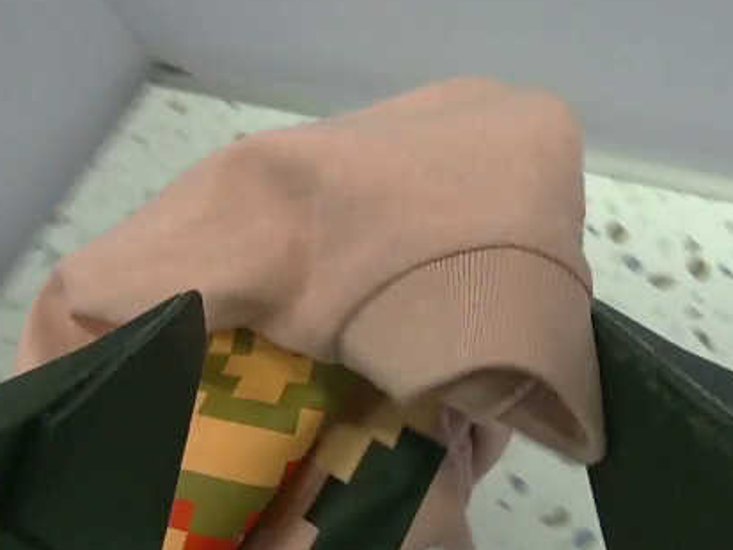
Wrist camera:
<question>The gripper tips — how far from the cloth @ (391,245)? [cm]</question>
<answer>2.0</answer>
